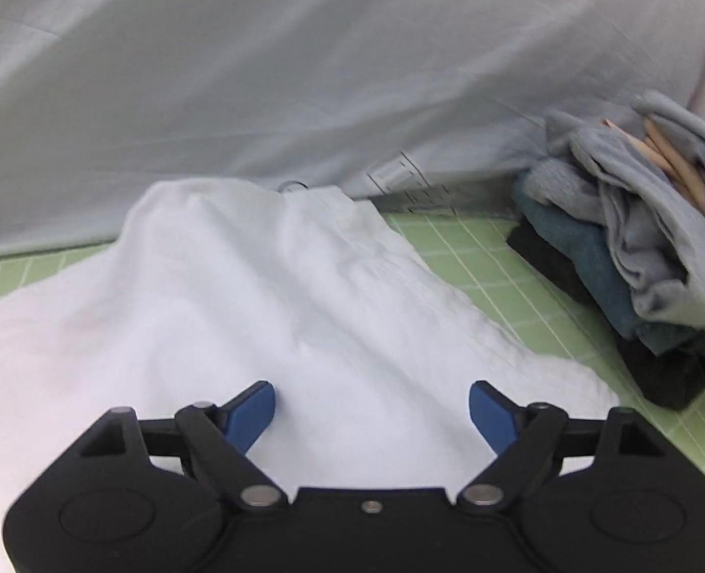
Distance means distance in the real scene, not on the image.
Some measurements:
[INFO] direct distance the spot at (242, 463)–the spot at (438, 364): 164 mm.
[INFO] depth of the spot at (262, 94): 273 mm.
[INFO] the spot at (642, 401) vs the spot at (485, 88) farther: The spot at (485, 88).
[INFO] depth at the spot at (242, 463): 65 mm.
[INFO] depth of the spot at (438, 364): 213 mm.
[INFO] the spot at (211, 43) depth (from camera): 232 mm.
